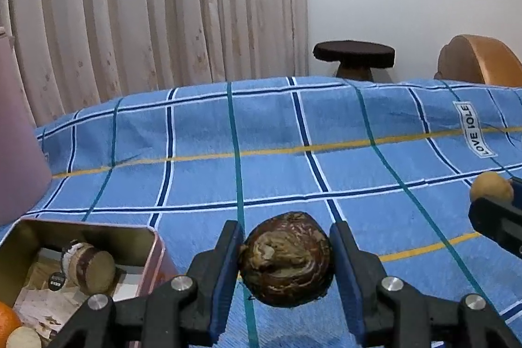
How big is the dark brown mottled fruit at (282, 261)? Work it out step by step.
True size ≈ 3.5 cm
Edge pixels: (241, 275), (330, 246)
Apparent size = √((330 − 241)² + (275 − 246)²) = 94 px
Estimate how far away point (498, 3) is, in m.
1.671
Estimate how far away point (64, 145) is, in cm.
31.6
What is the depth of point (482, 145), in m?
0.319
